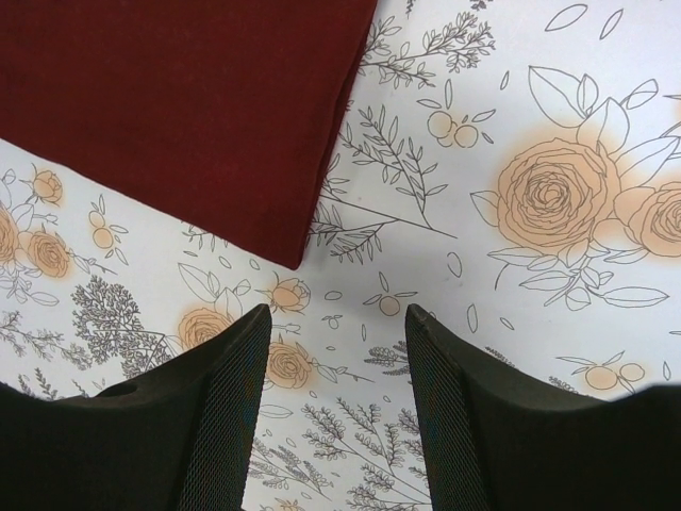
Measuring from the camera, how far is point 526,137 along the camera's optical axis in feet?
0.479

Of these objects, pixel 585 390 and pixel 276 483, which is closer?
pixel 585 390

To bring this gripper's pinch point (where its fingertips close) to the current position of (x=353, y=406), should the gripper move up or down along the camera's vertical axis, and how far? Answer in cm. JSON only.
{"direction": "down", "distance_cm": 5.2}

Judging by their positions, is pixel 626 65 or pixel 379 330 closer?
pixel 626 65

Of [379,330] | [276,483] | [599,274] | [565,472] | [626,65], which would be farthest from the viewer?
[276,483]

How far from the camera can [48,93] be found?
191mm

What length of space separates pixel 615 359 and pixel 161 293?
0.209 m

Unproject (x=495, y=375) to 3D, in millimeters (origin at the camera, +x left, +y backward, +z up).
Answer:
(-32, -85, -24)

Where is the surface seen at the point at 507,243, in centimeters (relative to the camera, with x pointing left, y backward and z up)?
(-6.4, -16.0, 0.7)

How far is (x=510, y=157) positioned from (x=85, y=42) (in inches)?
7.18

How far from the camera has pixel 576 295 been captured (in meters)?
0.159

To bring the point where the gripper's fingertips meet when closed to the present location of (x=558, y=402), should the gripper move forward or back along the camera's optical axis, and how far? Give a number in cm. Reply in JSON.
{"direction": "back", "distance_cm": 8.4}

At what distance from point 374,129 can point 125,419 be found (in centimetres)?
13.5

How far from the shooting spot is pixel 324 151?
166 mm

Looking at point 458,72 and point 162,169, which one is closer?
point 458,72

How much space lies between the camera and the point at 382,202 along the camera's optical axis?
168 mm

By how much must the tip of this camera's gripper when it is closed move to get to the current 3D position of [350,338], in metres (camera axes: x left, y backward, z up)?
(-0.006, -0.044, -0.017)

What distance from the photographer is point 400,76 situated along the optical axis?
0.151m

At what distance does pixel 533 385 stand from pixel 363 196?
10.7 centimetres

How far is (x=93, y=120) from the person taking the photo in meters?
0.190

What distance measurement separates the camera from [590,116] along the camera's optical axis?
0.139 m

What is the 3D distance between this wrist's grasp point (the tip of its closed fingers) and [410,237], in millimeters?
45

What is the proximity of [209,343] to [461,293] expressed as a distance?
10.6cm

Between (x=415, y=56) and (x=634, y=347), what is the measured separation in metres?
0.137

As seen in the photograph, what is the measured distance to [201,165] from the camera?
182 millimetres

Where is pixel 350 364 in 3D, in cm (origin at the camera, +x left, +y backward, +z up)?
(-0.5, -19.7, -4.9)

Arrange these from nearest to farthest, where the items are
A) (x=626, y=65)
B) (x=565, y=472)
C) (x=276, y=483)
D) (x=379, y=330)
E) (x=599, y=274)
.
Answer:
(x=565, y=472) < (x=626, y=65) < (x=599, y=274) < (x=379, y=330) < (x=276, y=483)
